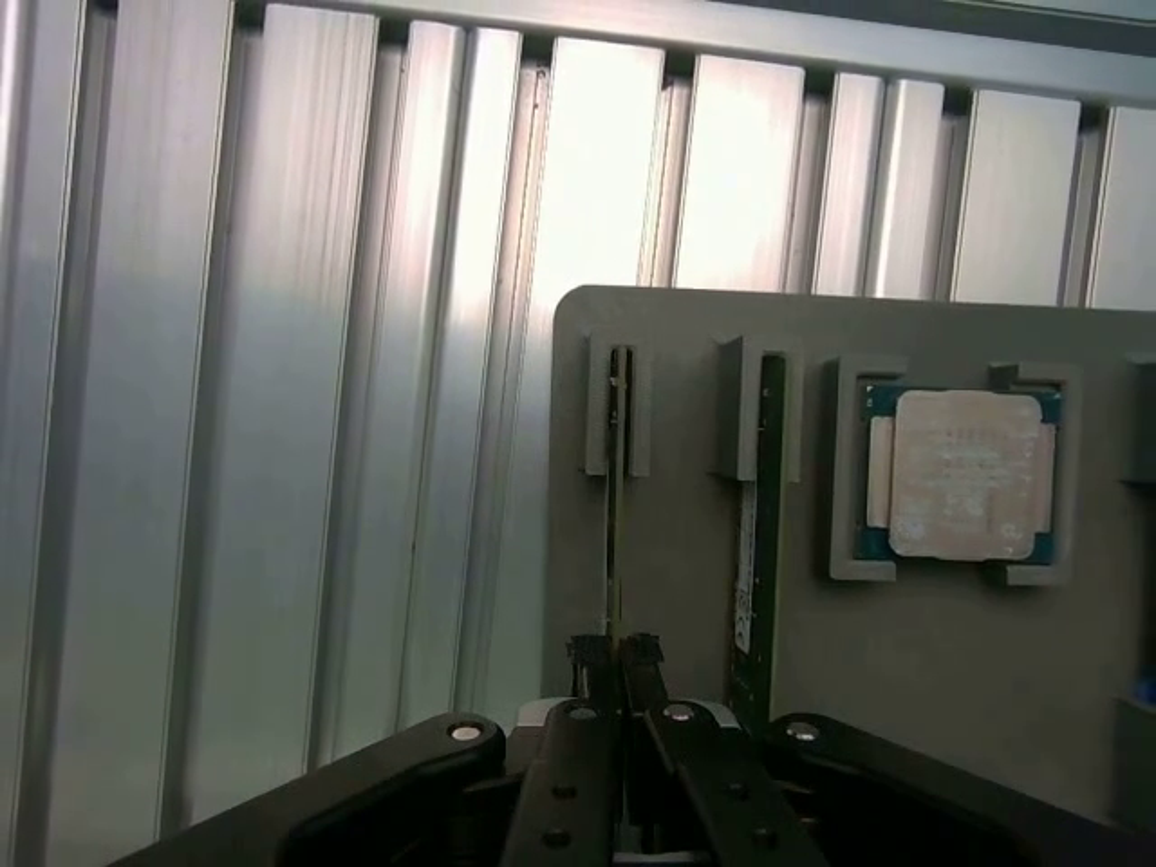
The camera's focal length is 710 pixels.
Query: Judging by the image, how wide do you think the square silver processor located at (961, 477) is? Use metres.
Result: Around 0.049 metres across.
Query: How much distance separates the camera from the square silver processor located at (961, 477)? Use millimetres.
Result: 181 millimetres from the camera.
